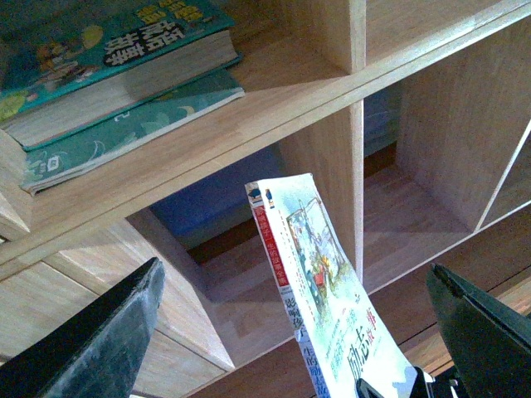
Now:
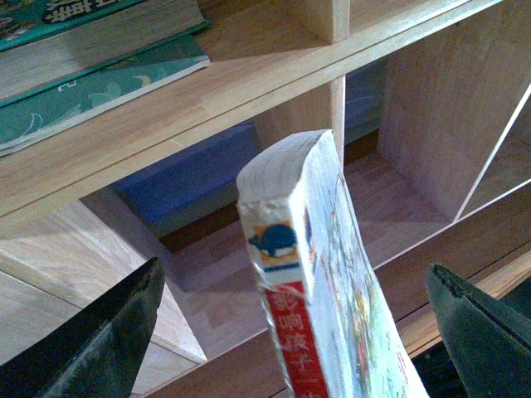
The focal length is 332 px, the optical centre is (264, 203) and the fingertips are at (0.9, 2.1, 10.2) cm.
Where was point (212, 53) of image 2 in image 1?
[246, 84]
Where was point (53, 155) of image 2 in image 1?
[115, 176]
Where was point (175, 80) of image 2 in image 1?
[215, 109]
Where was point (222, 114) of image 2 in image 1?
[256, 138]
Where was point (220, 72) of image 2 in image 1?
[253, 101]
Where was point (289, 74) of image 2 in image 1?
[314, 101]
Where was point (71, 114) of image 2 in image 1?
[128, 140]
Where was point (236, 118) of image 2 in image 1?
[268, 140]
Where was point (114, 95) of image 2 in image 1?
[164, 124]
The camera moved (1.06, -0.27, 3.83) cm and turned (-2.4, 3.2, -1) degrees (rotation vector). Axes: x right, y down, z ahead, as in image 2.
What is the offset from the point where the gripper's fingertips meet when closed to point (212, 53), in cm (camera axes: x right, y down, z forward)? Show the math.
Same point in image 1: (246, 84)
Lens distortion: small
Corrected for the turn = (246, 84) rotated by (2.4, -3.2, 1) degrees = (229, 67)
Shift in x = 229 - 212 = 17 px
Pixels from centre = 229 - 264 = -35 px
Depth = (focal length · move right - pixels from centre · move ahead) / shift = (332 · 1.06 - (-35) · 3.83) / 17 = (351.92 - (-134.05)) / 17 = 485.97 / 17 = 28.6 cm
Right of the camera = (x - centre x) · depth / focal length = (212 - 264) · 28.6 / 332 = -4.5 cm
Down from the camera = (y - centre y) · depth / focal length = (53 - 203) · 28.6 / 332 = -12.9 cm
Offset = (right, down, depth) - fingertips = (-4.5, -12.9, 28.6) - (0.9, 2.1, 10.2) = (-5.4, -15.0, 18.4) cm
Between the fingers? no
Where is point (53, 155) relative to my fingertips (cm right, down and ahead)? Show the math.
Same point in image 1: (115, 176)
Lens distortion: small
Corrected for the turn = (115, 176) rotated by (2.4, -3.2, 1) degrees = (92, 158)
Shift in x = 92 - 53 = 39 px
Pixels from centre = 92 - 264 = -172 px
Depth = (focal length · move right - pixels from centre · move ahead) / shift = (332 · 1.06 - (-172) · 3.83) / 39 = (351.92 - (-658.76)) / 39 = 1010.68 / 39 = 25.9 cm
Right of the camera ≈ -16.7 cm
Down from the camera ≈ -3.8 cm
Offset = (right, down, depth) - fingertips = (-16.7, -3.8, 25.9) - (0.9, 2.1, 10.2) = (-17.6, -5.9, 15.7) cm
Between the fingers? no
